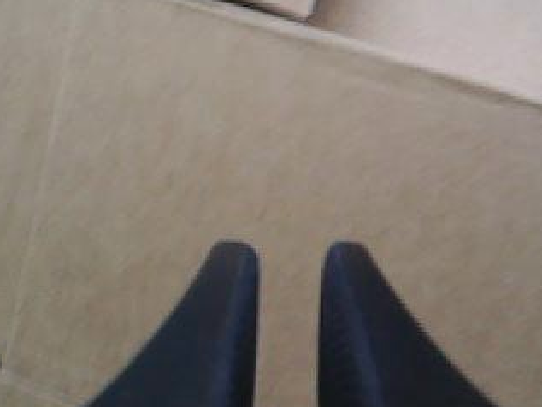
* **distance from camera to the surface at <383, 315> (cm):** 9.9
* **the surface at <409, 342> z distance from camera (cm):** 9.4
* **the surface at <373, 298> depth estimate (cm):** 10.3
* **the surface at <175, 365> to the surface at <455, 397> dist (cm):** 2.8
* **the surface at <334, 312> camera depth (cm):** 10.4
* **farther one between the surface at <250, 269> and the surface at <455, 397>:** surface at <250, 269>
